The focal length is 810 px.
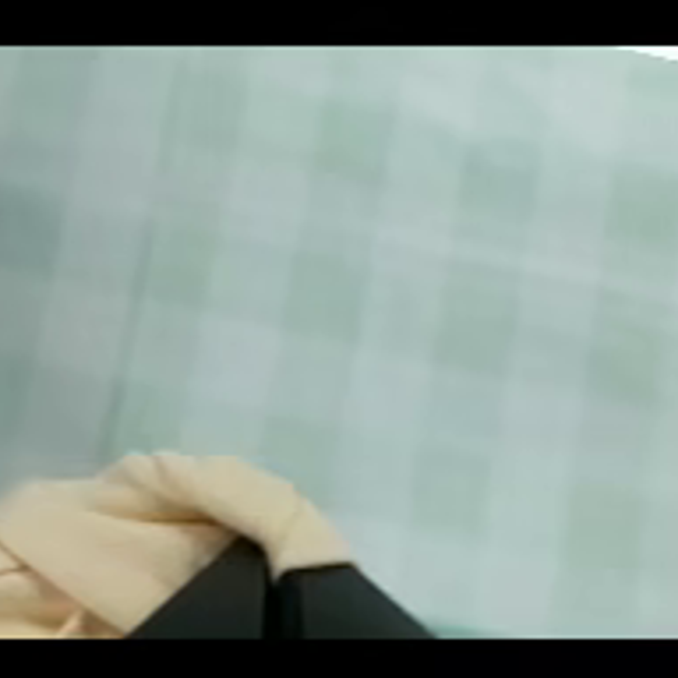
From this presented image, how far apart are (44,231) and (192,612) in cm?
30.1

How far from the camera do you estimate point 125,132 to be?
408 millimetres

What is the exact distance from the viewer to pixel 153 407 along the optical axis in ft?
1.258

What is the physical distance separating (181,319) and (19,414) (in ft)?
0.297

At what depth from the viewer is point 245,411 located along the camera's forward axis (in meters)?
0.388

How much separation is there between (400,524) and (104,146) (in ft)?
0.782

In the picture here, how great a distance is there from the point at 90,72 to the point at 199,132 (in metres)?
0.063

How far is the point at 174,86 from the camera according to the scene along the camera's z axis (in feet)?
1.358

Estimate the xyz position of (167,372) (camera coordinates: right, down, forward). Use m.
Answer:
(-0.083, 0.016, 0.387)

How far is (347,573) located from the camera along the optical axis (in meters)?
0.158

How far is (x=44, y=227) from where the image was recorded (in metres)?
0.393

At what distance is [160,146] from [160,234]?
4.7 centimetres

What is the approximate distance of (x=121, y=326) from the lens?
0.389 m

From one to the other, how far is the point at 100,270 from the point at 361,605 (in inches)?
11.45

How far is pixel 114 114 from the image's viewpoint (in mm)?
409

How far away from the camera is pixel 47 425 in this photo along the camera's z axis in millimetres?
377

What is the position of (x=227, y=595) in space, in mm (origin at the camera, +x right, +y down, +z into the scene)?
(-20, 47, 144)

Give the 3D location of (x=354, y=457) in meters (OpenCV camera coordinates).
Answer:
(0.008, 0.057, 0.391)
